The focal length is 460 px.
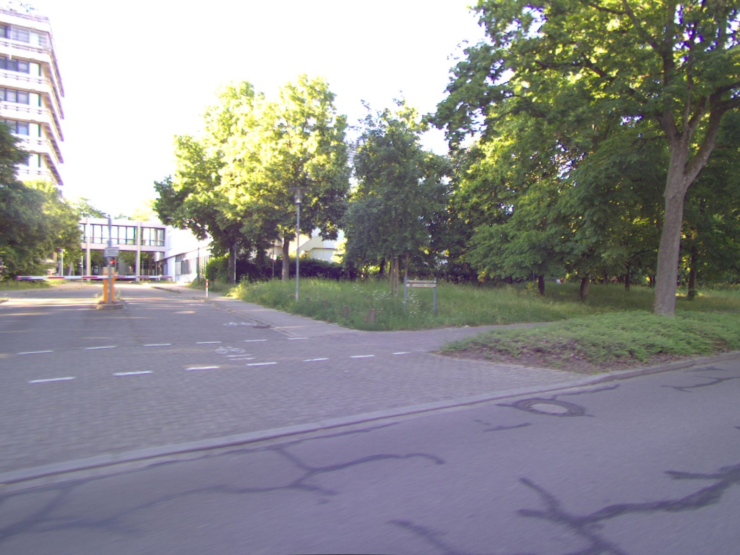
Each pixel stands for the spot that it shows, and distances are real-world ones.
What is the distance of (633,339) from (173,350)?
8758 mm

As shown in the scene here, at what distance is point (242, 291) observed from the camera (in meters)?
21.7

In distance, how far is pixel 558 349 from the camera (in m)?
8.47

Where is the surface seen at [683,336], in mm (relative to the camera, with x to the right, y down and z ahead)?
(6871, 1250, 10395)

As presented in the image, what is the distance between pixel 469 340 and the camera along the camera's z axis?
9.15 m

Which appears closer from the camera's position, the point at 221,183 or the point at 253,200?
the point at 253,200

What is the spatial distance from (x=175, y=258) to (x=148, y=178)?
40976mm

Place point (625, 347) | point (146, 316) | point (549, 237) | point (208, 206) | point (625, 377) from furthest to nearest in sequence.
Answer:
1. point (208, 206)
2. point (549, 237)
3. point (146, 316)
4. point (625, 347)
5. point (625, 377)

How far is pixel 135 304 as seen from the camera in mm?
15866

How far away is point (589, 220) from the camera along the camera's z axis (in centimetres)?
1811

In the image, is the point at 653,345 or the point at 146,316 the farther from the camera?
the point at 146,316

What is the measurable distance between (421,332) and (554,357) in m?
3.48

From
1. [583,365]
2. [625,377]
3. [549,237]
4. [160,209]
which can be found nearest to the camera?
[625,377]

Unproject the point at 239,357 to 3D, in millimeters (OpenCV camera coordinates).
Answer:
(-2228, 1314, 7641)

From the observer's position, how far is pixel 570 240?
18.4 metres

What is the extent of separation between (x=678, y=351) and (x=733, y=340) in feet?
9.73

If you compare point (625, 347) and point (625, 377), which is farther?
point (625, 347)

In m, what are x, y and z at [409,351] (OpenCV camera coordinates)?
(0.74, 1.36, 8.78)

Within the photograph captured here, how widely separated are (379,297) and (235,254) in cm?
2257

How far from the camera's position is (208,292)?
23.0m

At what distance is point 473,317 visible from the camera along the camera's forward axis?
547 inches

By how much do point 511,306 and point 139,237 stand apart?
75869mm

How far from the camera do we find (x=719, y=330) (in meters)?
10.7
